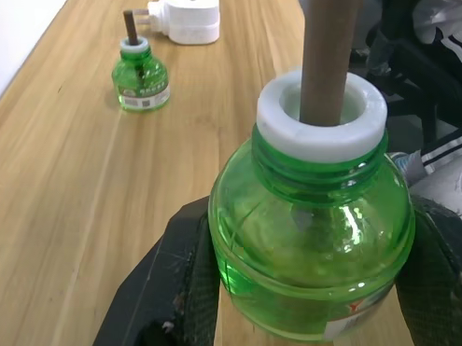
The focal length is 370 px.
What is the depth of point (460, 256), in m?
0.064
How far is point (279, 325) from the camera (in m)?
0.077
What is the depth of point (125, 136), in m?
0.258
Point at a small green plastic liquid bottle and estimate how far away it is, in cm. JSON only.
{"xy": [311, 229], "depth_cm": 6.6}
